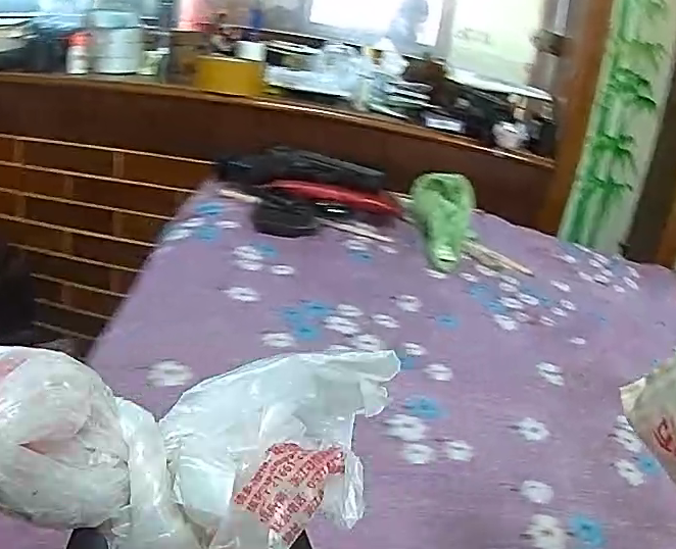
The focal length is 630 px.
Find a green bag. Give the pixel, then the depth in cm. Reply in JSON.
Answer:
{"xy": [443, 215], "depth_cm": 70.8}

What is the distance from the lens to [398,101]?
1004 mm

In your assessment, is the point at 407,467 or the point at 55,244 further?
the point at 55,244

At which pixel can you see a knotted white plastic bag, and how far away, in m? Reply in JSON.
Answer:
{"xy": [132, 460], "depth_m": 0.104}

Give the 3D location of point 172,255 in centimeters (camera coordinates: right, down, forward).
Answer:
(-14.1, -1.8, 52.5)

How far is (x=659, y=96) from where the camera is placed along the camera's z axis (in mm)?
1085

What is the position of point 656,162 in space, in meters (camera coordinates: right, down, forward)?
(0.633, -0.238, 1.114)

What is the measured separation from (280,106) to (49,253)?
0.497 metres

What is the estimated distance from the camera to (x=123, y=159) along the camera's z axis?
3.182 ft

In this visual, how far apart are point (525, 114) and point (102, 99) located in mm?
699

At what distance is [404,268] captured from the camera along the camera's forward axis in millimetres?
627

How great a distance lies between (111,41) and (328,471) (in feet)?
3.358

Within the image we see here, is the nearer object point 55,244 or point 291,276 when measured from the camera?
point 291,276

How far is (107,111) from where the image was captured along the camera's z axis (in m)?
0.942

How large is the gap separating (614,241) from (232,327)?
1009 mm

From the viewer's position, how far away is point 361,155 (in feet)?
3.150

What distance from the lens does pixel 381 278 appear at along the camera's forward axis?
23.26 inches

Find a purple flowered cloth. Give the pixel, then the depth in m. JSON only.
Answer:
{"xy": [479, 440], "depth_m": 0.387}

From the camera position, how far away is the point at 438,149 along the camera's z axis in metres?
0.962

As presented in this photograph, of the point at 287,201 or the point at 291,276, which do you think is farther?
the point at 287,201
